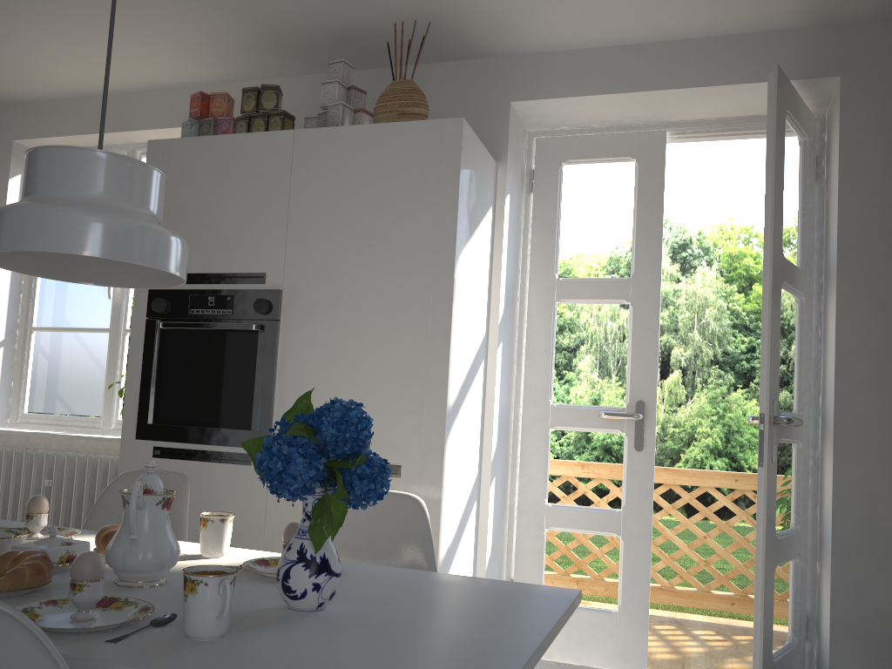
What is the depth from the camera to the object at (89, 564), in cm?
116.3
